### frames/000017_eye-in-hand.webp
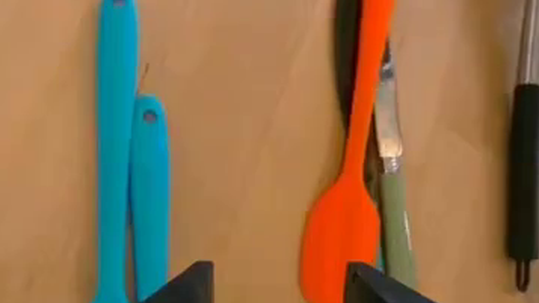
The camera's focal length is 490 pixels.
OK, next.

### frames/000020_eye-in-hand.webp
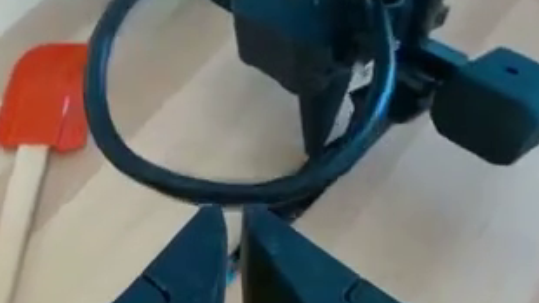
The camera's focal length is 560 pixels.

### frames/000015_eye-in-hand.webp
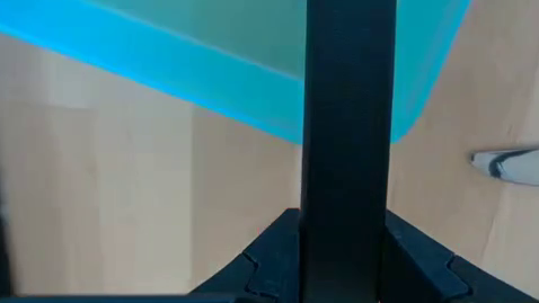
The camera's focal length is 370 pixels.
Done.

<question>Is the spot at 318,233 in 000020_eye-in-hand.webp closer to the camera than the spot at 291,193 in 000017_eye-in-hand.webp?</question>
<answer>No</answer>
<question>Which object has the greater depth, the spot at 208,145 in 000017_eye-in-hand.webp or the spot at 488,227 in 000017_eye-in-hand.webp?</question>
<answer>The spot at 488,227 in 000017_eye-in-hand.webp</answer>
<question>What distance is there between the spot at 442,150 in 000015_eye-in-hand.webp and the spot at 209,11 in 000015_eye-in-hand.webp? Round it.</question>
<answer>About 11cm</answer>
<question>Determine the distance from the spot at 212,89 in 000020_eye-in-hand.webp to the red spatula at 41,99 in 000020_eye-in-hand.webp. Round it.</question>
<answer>About 12cm</answer>
